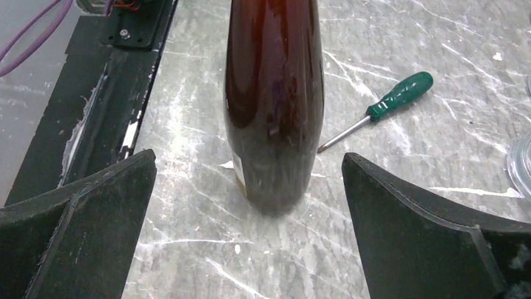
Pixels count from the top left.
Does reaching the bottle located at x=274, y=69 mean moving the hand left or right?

I'd say right.

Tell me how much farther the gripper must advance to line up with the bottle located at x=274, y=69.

The bottle located at x=274, y=69: 5 cm.

